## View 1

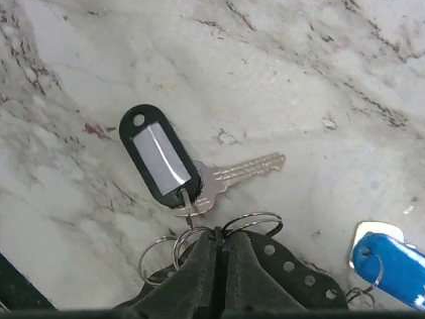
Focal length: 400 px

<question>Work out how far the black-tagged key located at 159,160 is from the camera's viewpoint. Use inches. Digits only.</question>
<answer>6.9</answer>
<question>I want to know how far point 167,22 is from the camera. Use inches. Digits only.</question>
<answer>7.0</answer>
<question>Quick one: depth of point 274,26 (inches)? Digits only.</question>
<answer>6.8</answer>
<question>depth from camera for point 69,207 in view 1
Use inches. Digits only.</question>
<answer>7.3</answer>
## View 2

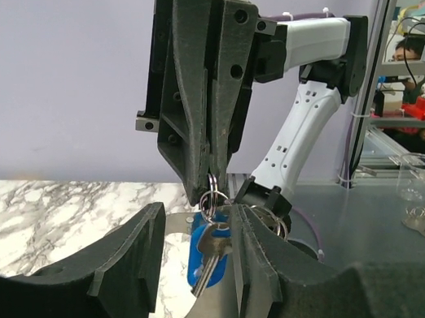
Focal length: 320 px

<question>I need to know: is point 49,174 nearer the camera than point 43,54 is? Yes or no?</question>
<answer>No.</answer>
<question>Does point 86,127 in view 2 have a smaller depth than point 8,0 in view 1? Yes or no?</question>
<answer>No.</answer>
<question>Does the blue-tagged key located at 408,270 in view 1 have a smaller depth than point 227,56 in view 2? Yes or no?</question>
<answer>Yes.</answer>
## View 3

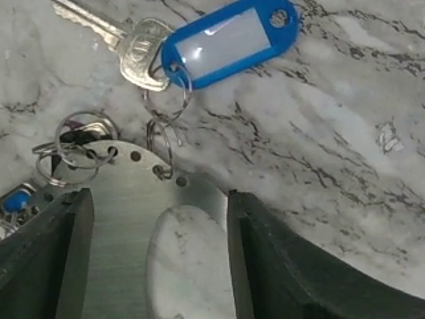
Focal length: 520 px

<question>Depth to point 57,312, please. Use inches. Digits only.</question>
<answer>4.2</answer>
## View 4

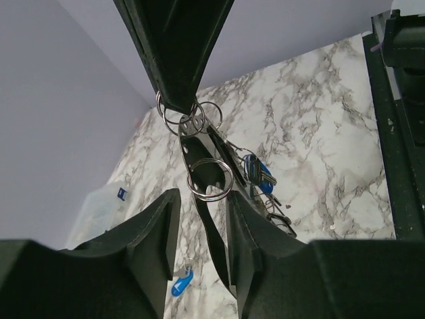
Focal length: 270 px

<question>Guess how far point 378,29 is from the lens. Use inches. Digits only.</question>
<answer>23.0</answer>
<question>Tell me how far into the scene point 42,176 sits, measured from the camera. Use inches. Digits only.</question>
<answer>26.0</answer>
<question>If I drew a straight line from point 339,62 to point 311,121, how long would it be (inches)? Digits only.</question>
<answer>7.1</answer>
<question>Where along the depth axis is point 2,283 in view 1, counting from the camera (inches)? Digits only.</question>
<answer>7.7</answer>
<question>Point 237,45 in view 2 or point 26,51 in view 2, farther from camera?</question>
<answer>point 26,51 in view 2</answer>
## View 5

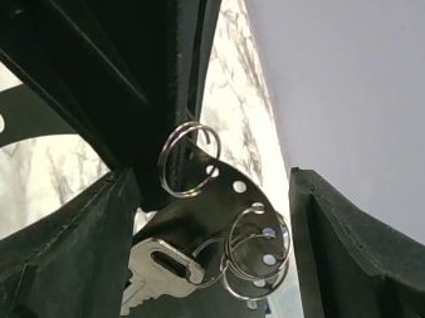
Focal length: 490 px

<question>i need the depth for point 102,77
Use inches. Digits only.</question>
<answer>5.7</answer>
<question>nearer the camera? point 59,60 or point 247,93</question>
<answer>point 59,60</answer>
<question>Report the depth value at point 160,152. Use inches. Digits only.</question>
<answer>5.9</answer>
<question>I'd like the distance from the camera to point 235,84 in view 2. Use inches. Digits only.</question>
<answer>7.4</answer>
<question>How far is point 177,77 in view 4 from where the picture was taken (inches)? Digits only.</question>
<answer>5.2</answer>
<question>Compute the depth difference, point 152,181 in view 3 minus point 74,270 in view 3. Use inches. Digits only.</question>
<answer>3.1</answer>
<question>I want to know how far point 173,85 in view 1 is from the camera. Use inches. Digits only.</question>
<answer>7.0</answer>
